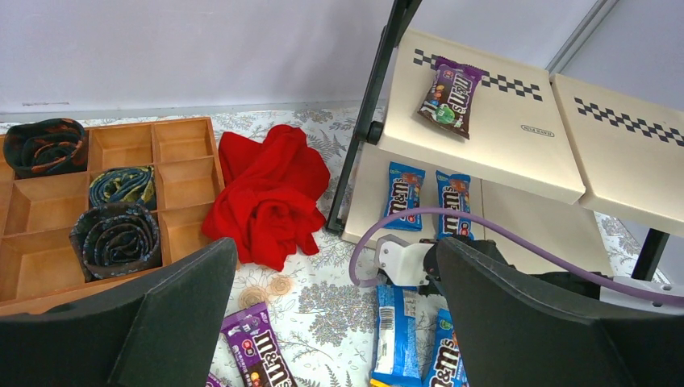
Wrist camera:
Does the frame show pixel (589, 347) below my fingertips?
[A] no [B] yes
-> [B] yes
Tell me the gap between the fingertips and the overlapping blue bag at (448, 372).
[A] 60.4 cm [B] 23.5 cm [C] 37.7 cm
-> [C] 37.7 cm
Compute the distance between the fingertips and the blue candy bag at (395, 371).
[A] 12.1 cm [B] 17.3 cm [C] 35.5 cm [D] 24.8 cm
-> [C] 35.5 cm
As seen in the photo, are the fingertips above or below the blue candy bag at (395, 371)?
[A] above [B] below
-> [A] above
